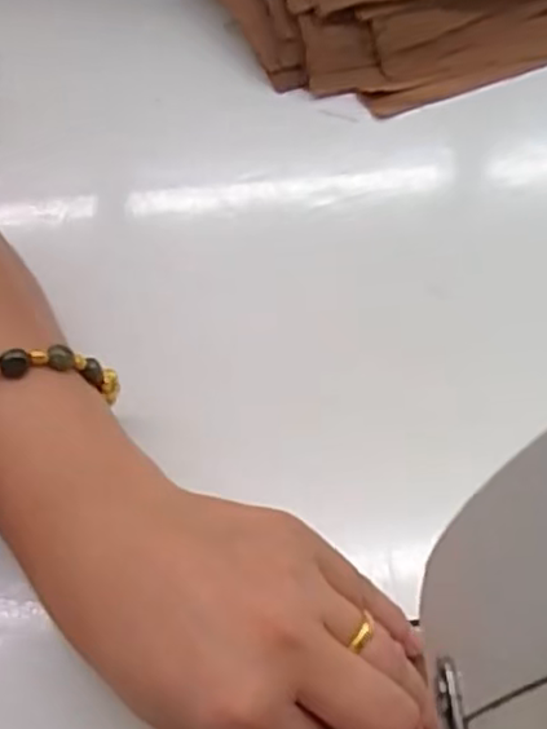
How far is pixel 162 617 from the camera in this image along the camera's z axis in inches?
8.75

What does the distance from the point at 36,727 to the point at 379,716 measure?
0.121 m

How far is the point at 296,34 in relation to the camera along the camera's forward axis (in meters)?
0.450

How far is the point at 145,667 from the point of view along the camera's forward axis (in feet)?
0.722

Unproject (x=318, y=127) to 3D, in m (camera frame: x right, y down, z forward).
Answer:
(0.023, -0.131, 0.459)

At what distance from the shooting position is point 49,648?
0.273 meters

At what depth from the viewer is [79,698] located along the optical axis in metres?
0.264

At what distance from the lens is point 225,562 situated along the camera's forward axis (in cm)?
23.6

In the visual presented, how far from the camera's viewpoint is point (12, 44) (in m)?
0.488

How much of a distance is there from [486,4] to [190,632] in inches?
15.72

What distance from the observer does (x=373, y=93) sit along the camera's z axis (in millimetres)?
452

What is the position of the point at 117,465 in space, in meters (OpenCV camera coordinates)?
(-0.055, 0.036, 0.265)

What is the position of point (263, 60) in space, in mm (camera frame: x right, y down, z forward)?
(-8, -166, 454)

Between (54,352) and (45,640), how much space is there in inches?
4.20

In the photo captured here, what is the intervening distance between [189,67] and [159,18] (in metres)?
0.036

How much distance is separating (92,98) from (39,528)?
1.093ft

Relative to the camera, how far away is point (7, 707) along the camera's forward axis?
0.850 ft
